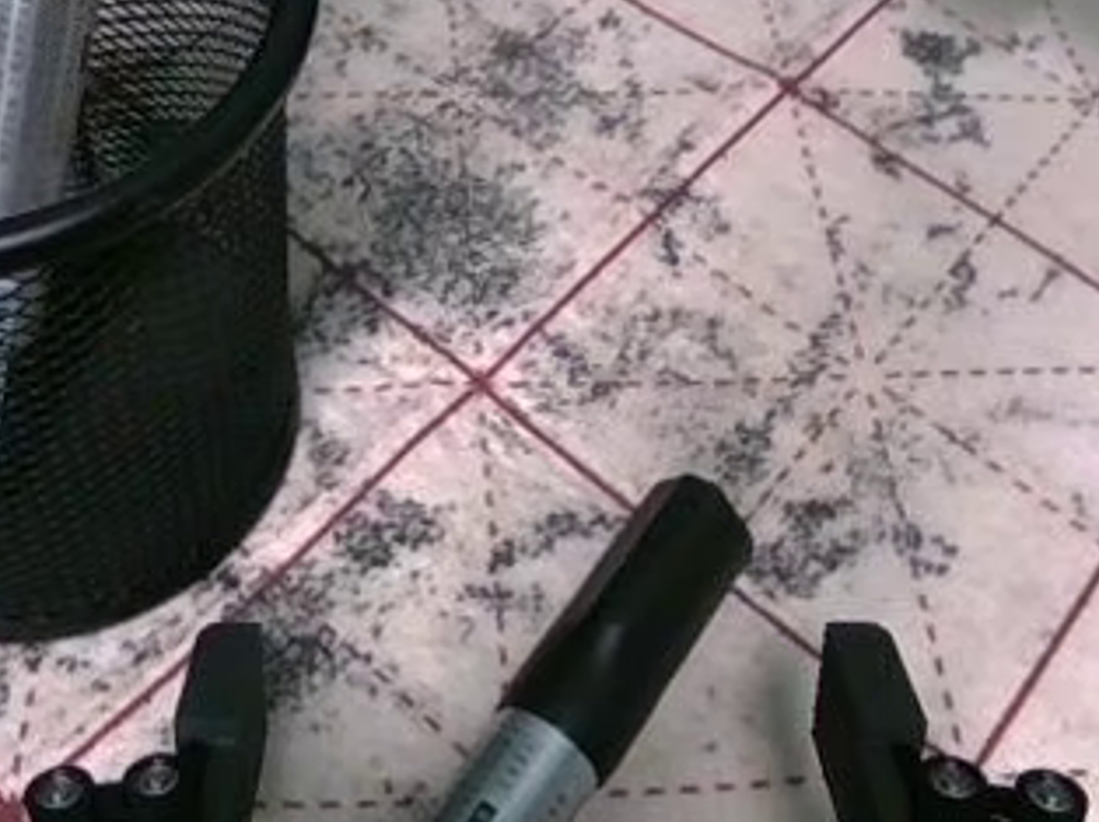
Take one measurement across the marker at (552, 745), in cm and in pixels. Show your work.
Physical size ≈ 1.7 cm
Endpoints: (501, 711), (603, 779)
Size in the image = √((603 − 501)² + (779 − 711)²) = 123 px
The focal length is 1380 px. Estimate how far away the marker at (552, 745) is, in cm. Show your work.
Depth = focal length × physical size ÷ size in the image = 1380 × 1.7 ÷ 123 = 19.1 cm
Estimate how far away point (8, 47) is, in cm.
17.9
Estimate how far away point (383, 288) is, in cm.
25.3
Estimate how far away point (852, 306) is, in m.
0.259
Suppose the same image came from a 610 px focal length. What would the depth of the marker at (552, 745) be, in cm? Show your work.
Depth = focal length × physical size ÷ size in the image = 610 × 1.7 ÷ 123 = 8.4 cm
